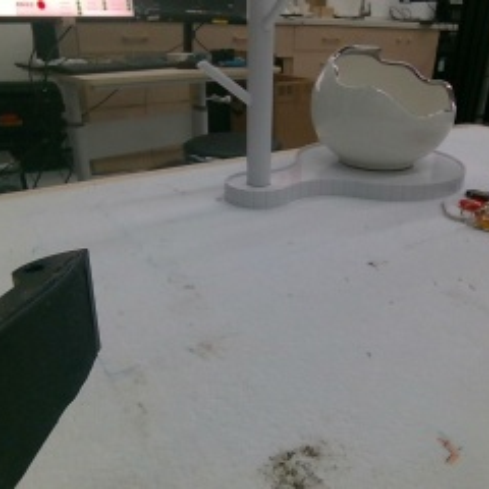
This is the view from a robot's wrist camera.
- Depth reading at the egg-shaped white bowl seen at [382, 109]? Tell me briefly.
- The depth is 371 mm.
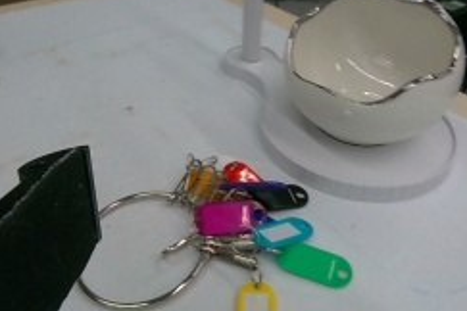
- Depth reading at the egg-shaped white bowl seen at [375, 47]? Tell me briefly.
- The depth is 361 mm.
